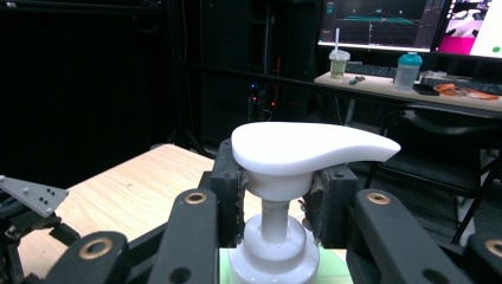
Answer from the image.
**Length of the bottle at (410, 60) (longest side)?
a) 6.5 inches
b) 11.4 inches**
a

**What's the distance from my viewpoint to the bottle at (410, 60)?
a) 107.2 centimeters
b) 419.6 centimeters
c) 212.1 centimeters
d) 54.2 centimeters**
a

